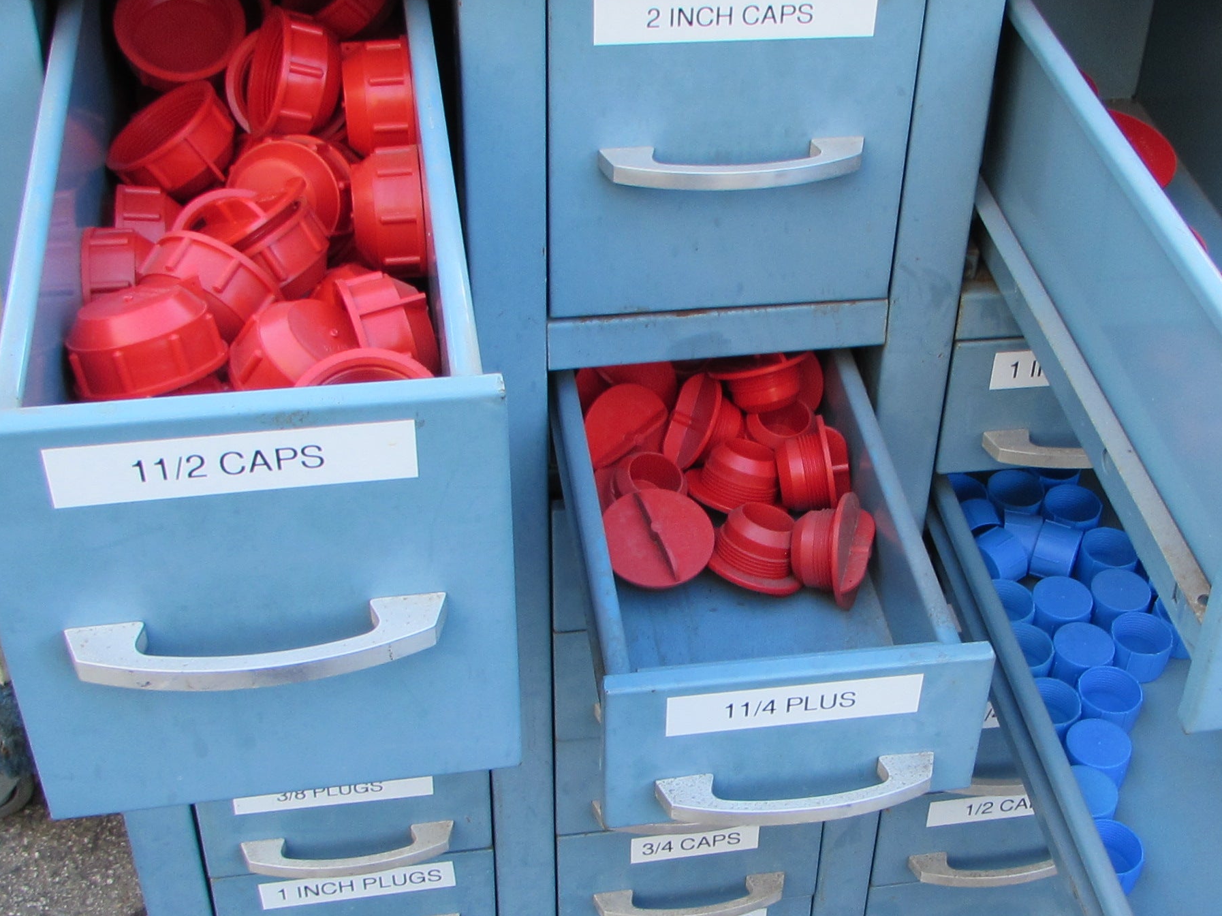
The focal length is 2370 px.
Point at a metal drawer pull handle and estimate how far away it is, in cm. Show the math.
Position in the image: (259, 669)
Edge pixels: (73, 669), (436, 636)
Size in the image = √((436 - 73)² + (669 - 636)²) = 364 px
Physical size ≈ 13.8 cm
Depth = focal length · physical size / size in the image = 2370 · 13.8 / 364 = 89.9 cm
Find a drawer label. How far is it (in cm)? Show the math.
Position in the image: (231, 464)
Edge pixels: (43, 478), (417, 448)
Size in the image = √((417 - 43)² + (478 - 448)²) = 375 px
Physical size ≈ 13.7 cm
Depth = focal length · physical size / size in the image = 2370 · 13.7 / 375 = 86.6 cm
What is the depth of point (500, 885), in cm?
135.1
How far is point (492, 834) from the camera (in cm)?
132.3
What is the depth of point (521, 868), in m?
1.346
